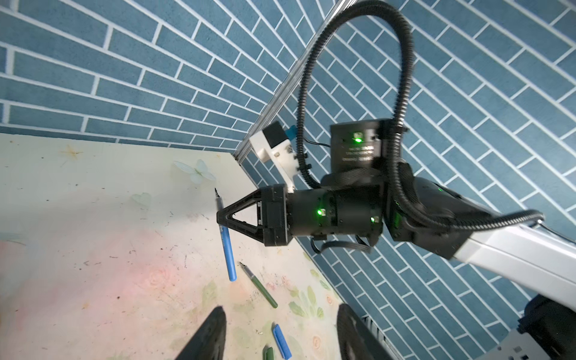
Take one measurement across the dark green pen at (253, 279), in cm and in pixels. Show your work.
Actual size ≈ 12.4 cm
Edges: (240, 262), (276, 307)
Size in pixels = √((276 - 240)² + (307 - 262)²) = 58 px
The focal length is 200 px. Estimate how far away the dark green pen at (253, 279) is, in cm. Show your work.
Distance = focal length · actual size / size in pixels = 200 · 12.4 / 58 = 42.8 cm
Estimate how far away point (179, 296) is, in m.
0.34
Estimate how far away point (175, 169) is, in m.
0.52
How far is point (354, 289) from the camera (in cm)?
69.9
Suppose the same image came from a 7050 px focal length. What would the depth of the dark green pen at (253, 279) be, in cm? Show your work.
Distance = focal length · actual size / size in pixels = 7050 · 12.4 / 58 = 1507.2 cm
